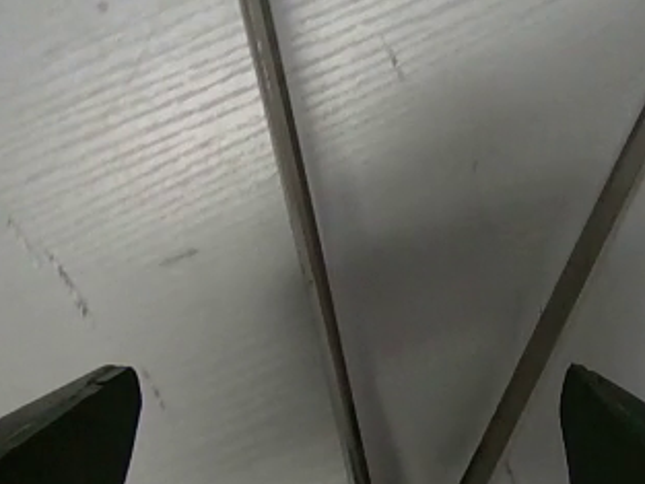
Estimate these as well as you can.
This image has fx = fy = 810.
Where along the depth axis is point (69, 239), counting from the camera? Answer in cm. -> About 22.2 cm from the camera.
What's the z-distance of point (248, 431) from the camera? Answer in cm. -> Its depth is about 22.7 cm.
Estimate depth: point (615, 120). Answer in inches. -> 7.9 in, roughly.
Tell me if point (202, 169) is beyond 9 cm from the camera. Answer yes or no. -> Yes
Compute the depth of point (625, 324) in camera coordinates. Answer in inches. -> It's 8.2 in away.
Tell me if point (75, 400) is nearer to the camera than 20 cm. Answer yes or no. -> Yes
